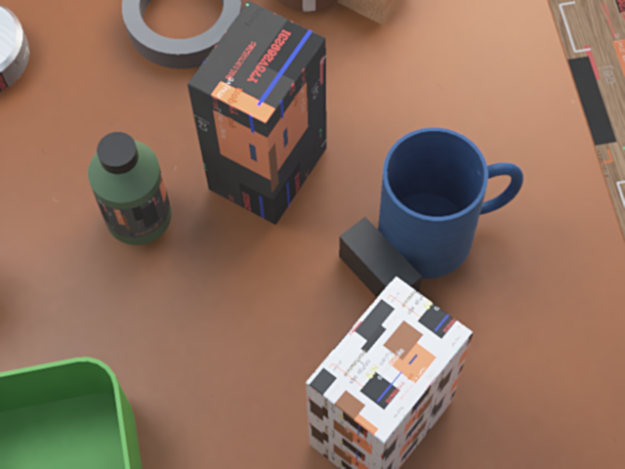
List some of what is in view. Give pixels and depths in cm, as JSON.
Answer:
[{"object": "block", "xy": [375, 258], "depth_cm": 95.7}, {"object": "box", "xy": [386, 381], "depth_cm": 79.3}]

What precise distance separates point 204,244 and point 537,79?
0.331 metres

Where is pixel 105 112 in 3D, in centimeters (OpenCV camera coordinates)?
(-18.2, -10.7, 106.4)

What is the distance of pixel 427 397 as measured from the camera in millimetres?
812

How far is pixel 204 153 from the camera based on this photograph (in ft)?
3.178

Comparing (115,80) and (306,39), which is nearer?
(306,39)

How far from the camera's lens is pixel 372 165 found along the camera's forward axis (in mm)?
1038

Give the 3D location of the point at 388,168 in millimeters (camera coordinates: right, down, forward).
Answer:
(58, -51, 927)

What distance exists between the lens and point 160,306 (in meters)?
0.986

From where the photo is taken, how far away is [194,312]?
3.228 feet

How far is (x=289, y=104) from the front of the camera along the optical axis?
0.889 metres

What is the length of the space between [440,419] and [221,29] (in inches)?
15.50

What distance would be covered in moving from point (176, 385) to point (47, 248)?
165mm

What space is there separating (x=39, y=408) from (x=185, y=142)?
0.857 feet

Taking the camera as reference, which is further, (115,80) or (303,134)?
(115,80)

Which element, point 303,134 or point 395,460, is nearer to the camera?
point 395,460

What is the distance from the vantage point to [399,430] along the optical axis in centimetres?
80.0

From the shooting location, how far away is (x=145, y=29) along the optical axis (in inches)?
42.18
